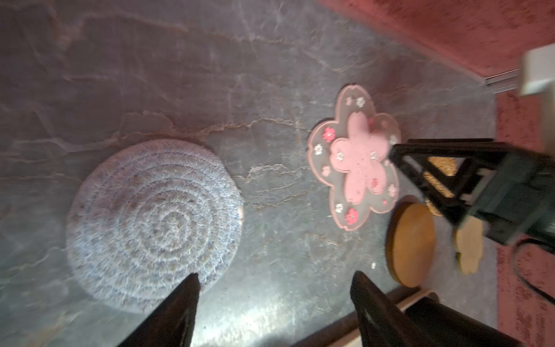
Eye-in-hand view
the grey woven coaster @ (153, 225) alignment move from the tool axis	8.1 cm to the left; 0.0 cm up
the grey woven coaster camera range	12.9 cm
